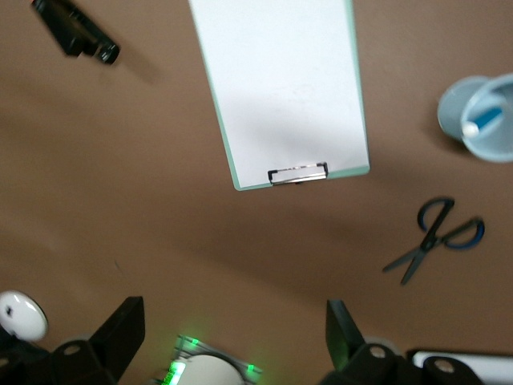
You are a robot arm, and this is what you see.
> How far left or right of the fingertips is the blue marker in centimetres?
24 to the right
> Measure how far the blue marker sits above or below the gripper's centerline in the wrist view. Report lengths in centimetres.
11 up
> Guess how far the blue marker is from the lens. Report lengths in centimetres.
32
